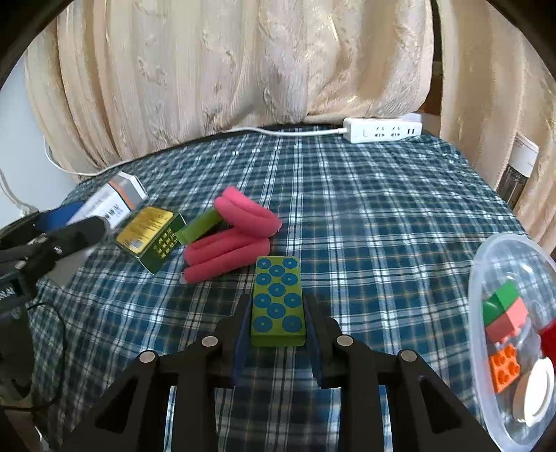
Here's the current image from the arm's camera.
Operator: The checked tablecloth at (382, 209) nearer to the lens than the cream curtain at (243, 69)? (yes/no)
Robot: Yes
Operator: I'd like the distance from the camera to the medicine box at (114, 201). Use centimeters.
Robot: 11.3
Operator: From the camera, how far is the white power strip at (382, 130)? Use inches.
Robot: 13.1
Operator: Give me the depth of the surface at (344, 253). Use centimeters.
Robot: 18.5
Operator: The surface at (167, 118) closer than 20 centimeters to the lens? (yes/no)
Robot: No
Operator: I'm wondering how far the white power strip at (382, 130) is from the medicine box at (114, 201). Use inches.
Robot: 16.7
